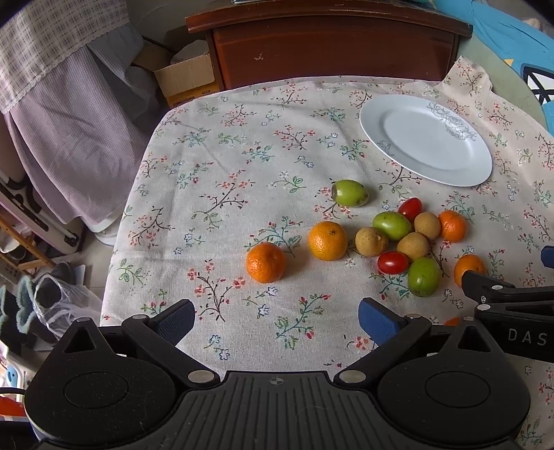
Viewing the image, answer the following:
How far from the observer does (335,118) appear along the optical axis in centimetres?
32.9

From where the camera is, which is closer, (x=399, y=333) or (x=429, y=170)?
(x=399, y=333)

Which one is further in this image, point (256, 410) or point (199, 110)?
point (199, 110)

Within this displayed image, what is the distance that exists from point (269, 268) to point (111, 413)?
0.166m

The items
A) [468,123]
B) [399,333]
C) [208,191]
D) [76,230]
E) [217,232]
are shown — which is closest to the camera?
[399,333]

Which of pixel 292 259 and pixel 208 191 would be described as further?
pixel 208 191

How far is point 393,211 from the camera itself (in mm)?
242

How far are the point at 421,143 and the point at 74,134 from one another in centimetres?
62.7

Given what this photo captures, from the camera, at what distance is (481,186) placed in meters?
0.248

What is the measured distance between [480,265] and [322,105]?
1.022 ft

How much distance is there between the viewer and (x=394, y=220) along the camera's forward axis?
212 mm

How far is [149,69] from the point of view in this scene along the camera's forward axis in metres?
0.418

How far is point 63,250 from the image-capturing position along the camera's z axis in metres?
0.614

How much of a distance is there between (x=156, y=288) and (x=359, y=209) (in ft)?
0.695

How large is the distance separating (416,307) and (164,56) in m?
0.767

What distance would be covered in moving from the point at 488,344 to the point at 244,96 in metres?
0.440

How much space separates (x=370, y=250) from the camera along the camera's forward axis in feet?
0.674

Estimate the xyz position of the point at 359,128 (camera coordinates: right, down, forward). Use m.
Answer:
(0.111, -0.151, 0.318)

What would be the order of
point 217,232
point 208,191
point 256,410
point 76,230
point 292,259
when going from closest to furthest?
1. point 256,410
2. point 292,259
3. point 217,232
4. point 208,191
5. point 76,230

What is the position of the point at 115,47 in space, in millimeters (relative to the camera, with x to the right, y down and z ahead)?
(-327, -386, 332)

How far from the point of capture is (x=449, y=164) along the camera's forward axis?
0.268m

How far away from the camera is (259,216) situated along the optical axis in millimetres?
255

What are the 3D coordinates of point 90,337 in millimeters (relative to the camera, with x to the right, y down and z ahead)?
(-66, 35, 69)
